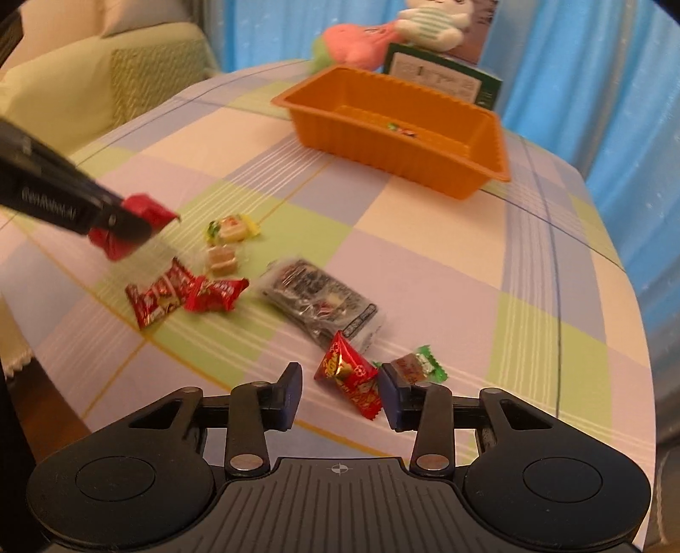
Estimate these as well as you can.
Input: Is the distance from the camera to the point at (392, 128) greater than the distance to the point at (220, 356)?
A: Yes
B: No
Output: A
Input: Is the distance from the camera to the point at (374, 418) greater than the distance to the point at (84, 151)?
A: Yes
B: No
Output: B
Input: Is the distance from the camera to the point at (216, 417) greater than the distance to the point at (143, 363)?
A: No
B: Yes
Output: A
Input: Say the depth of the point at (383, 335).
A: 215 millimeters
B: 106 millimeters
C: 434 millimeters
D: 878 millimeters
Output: A
